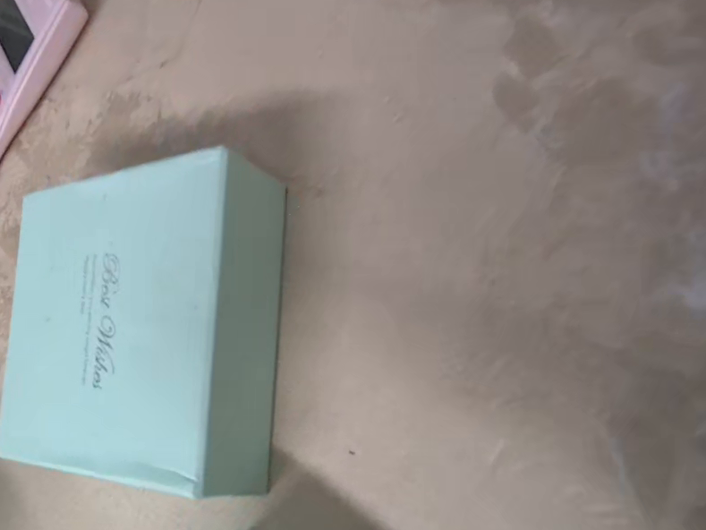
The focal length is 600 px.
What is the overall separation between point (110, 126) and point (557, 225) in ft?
0.554

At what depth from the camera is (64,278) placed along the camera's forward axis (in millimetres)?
186

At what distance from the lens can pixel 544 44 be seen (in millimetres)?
186

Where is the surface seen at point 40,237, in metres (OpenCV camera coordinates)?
(-0.108, -0.011, 0.195)

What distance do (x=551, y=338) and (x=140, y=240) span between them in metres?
0.110

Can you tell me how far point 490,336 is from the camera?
0.172m

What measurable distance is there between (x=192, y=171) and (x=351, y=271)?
0.176 ft

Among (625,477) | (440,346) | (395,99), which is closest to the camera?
(625,477)

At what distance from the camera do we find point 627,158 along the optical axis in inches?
6.77

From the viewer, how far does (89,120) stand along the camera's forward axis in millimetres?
251

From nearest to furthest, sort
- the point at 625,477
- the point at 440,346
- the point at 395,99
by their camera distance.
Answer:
the point at 625,477 < the point at 440,346 < the point at 395,99

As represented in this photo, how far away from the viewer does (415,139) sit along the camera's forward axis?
0.629 ft

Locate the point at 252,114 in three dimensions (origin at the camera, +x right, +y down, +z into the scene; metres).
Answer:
(-0.035, -0.048, 0.216)

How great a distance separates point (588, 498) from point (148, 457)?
104 mm

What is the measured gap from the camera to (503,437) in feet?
0.541

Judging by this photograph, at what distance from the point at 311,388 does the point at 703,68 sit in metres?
0.111

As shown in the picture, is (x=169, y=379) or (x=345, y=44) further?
(x=345, y=44)

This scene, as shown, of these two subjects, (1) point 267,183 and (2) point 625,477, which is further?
(1) point 267,183

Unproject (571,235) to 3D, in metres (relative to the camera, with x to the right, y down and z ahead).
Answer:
(0.048, -0.005, 0.172)

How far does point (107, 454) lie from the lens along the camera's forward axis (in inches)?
6.39

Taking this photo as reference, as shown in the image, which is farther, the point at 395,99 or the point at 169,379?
the point at 395,99

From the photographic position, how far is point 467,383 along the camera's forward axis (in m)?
0.171

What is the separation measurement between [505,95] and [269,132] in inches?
2.71
